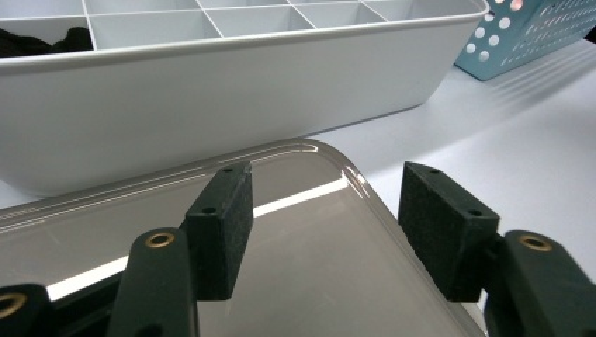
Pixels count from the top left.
**Question:** Depth to the lid located at (309, 274), please. (Unit: inches) Round it.
**Answer:** 6

**Question:** What's the depth of the spot at (569, 167) in this frame (inches)? Round it.
**Answer:** 9

**Question:** So how far away from us is the spot at (217, 296) in this picture (inches)? Round it.
**Answer:** 3

**Question:** depth of the spot at (406, 30)
(Unit: inches) Round it.
**Answer:** 7

**Question:** I'm trying to figure out if the spot at (510, 267) or the spot at (159, 173) is closer to the camera. Which?
**Answer:** spot at (510, 267)

